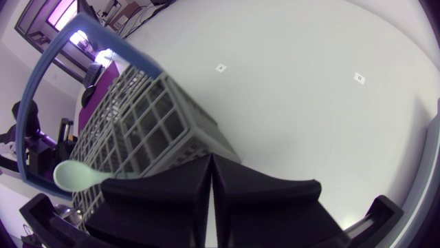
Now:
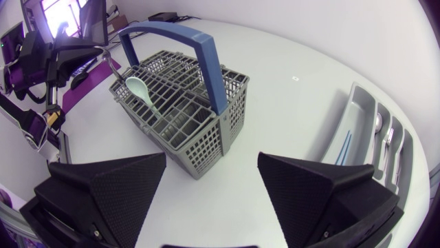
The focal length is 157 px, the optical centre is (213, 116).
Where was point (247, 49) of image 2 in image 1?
[273, 20]
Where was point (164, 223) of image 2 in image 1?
out of view
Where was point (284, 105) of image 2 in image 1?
[339, 154]
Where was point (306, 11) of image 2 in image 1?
out of view
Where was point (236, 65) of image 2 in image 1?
[255, 55]
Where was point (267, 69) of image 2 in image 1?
[309, 59]
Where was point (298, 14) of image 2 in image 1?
out of view
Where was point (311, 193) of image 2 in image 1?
on the gripper
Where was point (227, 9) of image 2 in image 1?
out of view
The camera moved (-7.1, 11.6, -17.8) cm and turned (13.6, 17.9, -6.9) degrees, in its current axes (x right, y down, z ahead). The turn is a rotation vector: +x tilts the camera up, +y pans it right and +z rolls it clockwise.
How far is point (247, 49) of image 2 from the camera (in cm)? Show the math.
Same point in image 1: (273, 20)
Lens distortion: too large to triangulate
Estimated depth ≈ 50.8 cm
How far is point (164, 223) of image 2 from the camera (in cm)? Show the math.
Same point in image 1: out of view, so can't triangulate
Estimated depth ≈ 20.4 cm
